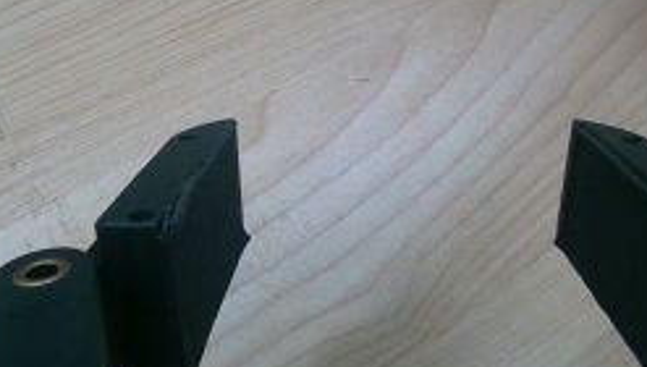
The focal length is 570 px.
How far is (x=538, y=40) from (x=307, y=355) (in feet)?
0.41

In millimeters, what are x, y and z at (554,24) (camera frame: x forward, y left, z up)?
(186, -78, 54)

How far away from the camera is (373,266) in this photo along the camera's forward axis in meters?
0.14

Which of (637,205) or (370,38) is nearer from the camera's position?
(637,205)

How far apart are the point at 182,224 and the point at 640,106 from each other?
15.0cm

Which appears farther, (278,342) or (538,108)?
(538,108)

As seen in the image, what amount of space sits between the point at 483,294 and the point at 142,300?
0.09 m

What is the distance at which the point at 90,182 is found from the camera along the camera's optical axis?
0.522ft

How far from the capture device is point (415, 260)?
0.14 meters

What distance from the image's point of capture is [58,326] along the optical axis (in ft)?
0.21

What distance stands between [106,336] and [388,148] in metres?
0.11

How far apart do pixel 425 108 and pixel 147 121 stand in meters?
0.08

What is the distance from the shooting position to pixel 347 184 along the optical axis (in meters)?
0.16

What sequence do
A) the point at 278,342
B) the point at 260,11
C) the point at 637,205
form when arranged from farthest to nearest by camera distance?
the point at 260,11, the point at 278,342, the point at 637,205

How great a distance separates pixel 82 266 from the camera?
0.07 meters

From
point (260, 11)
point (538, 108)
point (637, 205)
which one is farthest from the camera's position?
point (260, 11)

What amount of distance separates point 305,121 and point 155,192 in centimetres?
9.0

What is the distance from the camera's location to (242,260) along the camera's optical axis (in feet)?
0.48

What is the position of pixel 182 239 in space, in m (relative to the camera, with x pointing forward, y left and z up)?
(0.079, 0.019, -0.008)

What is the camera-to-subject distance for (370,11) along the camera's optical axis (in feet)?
0.62

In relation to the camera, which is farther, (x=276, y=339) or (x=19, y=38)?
(x=19, y=38)

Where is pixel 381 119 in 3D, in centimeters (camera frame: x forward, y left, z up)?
(16.8, -1.7, 1.9)

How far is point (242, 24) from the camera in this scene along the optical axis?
0.617ft
